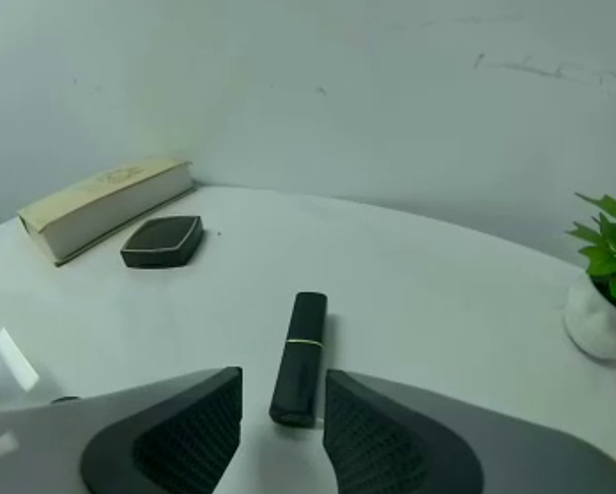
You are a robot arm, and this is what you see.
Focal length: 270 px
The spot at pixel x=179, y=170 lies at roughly 34.4 cm from the camera.
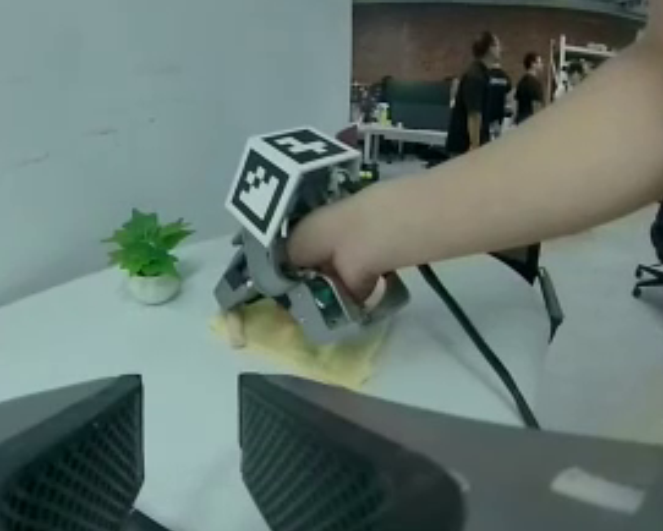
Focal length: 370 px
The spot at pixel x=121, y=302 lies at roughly 39.0 cm from the camera.
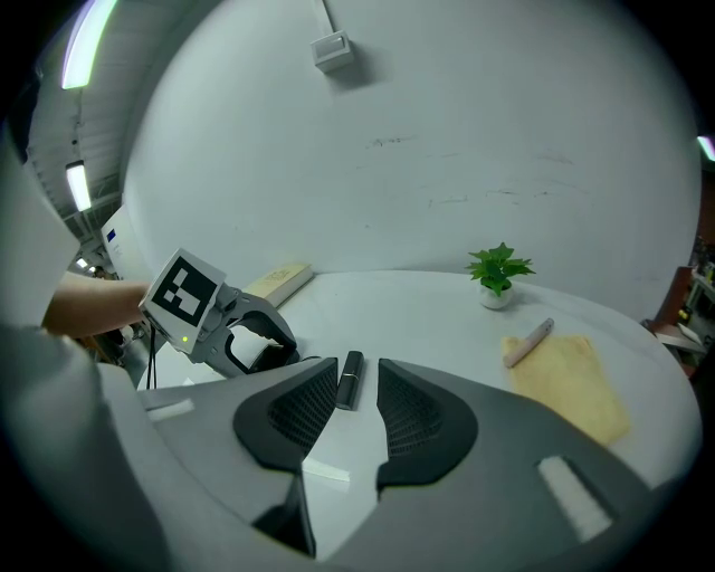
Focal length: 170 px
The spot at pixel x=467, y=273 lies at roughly 39.5 cm from the camera.
